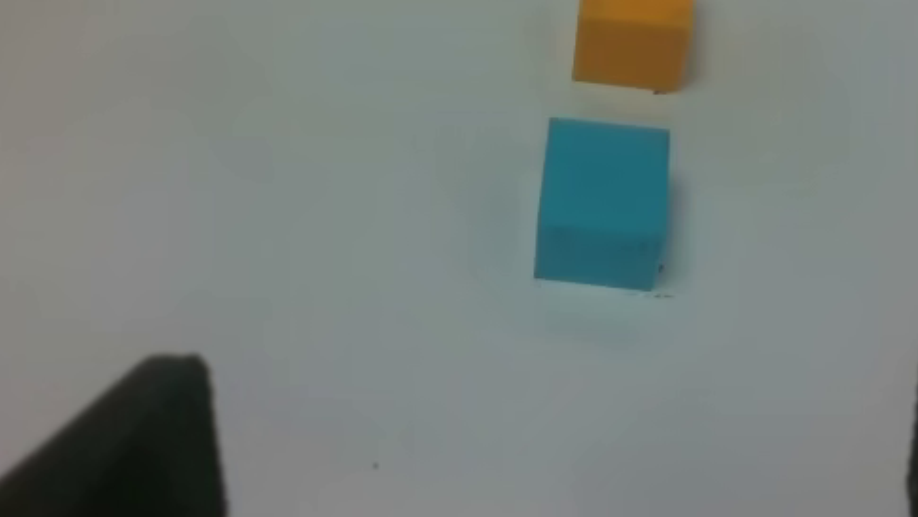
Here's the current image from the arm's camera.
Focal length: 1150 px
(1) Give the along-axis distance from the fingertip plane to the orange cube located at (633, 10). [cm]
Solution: 29.4
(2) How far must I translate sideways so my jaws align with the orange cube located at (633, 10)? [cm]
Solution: right by 4.7
